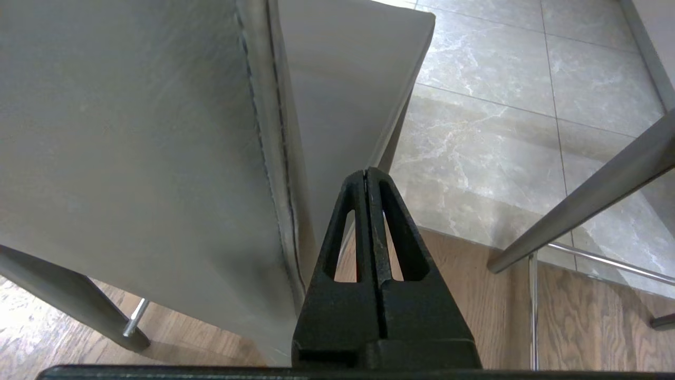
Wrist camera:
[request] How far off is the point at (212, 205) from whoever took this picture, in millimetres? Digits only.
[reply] 117
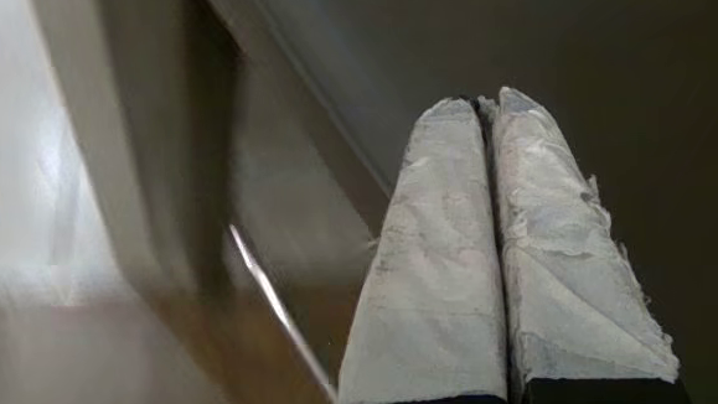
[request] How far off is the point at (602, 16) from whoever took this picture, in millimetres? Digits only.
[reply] 348
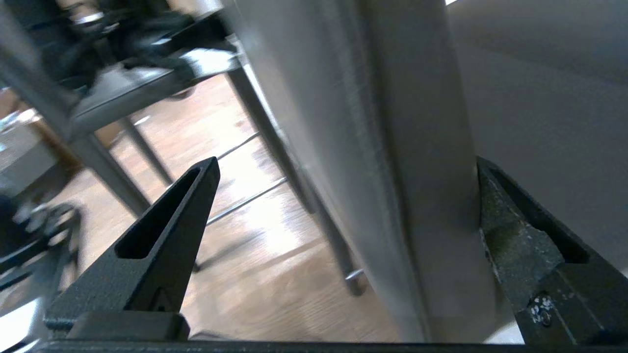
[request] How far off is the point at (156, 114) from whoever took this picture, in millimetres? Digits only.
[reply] 2032
